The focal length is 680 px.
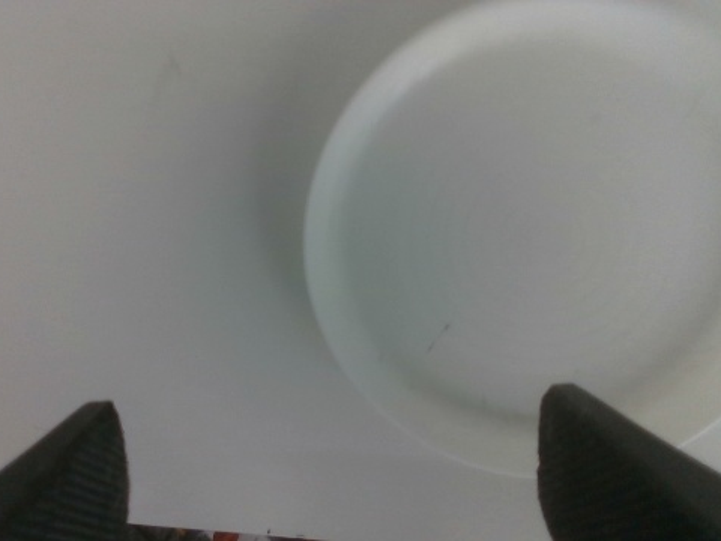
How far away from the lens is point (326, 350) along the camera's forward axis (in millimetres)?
285

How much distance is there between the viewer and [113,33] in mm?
271

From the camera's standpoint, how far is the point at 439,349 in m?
0.280

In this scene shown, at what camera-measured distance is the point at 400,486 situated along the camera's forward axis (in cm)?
29.2

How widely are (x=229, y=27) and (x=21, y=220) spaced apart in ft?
0.388

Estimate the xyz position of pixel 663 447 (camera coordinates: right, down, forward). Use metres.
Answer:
(0.041, 0.024, 0.097)

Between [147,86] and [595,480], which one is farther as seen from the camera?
[147,86]

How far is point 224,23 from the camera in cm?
27.0

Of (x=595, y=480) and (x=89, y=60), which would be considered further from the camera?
(x=89, y=60)

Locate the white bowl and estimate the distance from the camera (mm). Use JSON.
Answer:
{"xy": [533, 247], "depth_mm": 275}

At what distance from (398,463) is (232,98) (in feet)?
0.549

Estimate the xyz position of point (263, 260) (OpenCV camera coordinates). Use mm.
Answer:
(-40, -4, 282)

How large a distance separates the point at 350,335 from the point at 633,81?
146 mm

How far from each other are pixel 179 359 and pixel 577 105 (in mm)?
190

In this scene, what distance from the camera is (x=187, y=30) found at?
0.270m

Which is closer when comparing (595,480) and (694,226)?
(595,480)

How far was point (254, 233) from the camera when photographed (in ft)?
0.921

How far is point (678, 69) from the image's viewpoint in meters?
0.265
